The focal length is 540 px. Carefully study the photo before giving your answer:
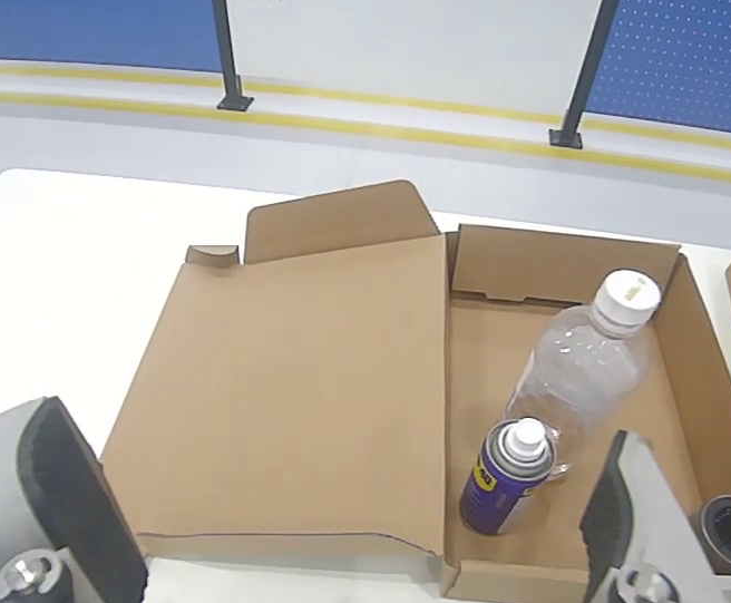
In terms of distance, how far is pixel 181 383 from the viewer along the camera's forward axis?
450 millimetres

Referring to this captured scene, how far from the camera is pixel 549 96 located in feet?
7.924

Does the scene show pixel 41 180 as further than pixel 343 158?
No

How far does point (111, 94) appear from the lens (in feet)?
8.656

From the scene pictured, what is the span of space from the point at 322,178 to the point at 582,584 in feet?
6.688

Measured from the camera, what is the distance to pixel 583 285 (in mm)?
526

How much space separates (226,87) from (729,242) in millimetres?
2159

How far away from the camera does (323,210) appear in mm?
527

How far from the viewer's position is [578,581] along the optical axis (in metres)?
0.293

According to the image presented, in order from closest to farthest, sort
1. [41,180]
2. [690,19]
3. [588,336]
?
[588,336], [41,180], [690,19]

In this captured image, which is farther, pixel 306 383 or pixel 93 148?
pixel 93 148

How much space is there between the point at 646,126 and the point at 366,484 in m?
2.549

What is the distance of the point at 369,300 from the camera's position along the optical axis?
0.476 meters

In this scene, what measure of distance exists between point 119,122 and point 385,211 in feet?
7.864

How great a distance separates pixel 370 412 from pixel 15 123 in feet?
9.184

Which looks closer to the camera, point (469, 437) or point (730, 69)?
point (469, 437)

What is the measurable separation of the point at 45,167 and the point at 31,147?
0.638 ft

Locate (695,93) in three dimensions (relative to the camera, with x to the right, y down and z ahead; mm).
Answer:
(1317, -828, 2304)

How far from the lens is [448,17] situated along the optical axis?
2282 millimetres

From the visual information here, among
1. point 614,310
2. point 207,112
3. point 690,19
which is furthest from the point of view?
point 207,112

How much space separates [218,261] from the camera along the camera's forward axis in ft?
1.830

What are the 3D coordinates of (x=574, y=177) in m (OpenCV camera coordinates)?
(0.830, -0.484, 2.266)

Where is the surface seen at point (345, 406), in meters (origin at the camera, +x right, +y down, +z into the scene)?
(-0.014, 0.079, 0.398)
